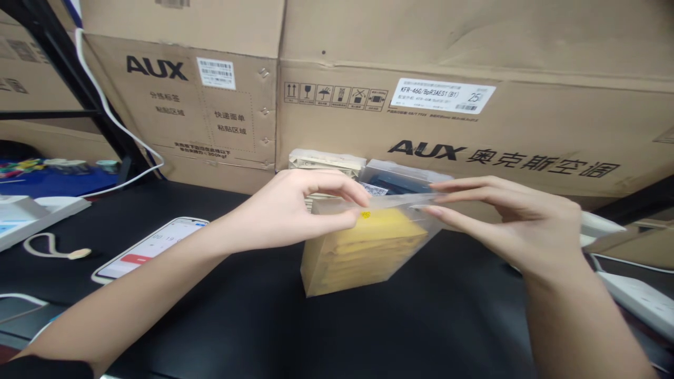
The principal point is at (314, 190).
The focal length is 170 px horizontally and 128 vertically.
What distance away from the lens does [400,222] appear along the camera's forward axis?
17.1 centimetres

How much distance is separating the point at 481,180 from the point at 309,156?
0.832ft

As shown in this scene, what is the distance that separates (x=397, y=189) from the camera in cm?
31.4

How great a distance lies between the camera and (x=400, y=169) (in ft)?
0.974

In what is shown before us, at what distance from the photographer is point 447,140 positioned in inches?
11.94

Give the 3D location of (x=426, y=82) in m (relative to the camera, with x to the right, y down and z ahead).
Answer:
(0.176, -0.225, 0.261)

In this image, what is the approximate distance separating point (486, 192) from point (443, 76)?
0.857ft

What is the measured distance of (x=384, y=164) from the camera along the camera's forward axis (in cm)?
31.1

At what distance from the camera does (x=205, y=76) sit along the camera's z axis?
0.990 feet

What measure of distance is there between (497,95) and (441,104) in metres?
0.077

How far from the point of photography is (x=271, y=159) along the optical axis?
1.308 feet

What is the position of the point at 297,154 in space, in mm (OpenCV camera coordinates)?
(-36, -95, 328)

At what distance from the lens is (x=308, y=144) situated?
36.1 cm

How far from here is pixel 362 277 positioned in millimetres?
242

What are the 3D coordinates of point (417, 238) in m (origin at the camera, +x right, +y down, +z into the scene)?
(0.119, 0.074, 0.193)
